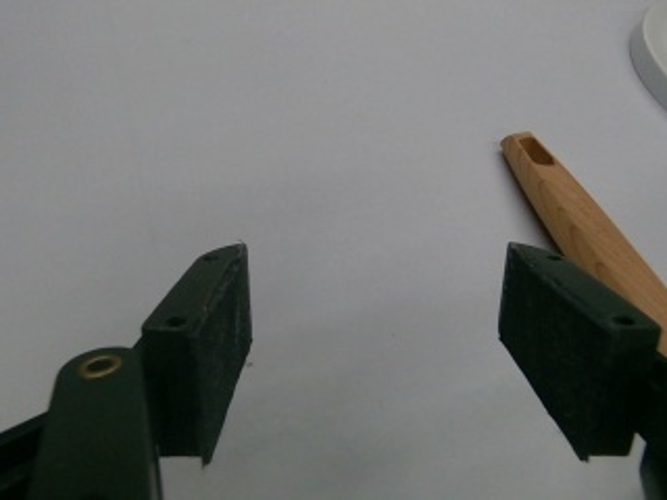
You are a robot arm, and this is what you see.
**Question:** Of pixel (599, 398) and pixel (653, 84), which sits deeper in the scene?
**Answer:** Pixel (653, 84).

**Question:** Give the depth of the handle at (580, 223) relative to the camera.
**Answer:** 6.4 inches.

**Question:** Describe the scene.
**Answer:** Two dark gripper jaws are held open over a plain, pale surface with nothing between them to grasp. A wooden handle with a hole in its end lies on the right, partly hidden behind the right jaw. Part of a round white object shows in the top right corner.

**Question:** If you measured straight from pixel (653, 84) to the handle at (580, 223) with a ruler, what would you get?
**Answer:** 6.2 inches.

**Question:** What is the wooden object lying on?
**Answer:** The wooden object is lying on a plain, pale grey-white surface.

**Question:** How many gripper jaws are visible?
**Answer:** Two dark gripper jaws are visible.

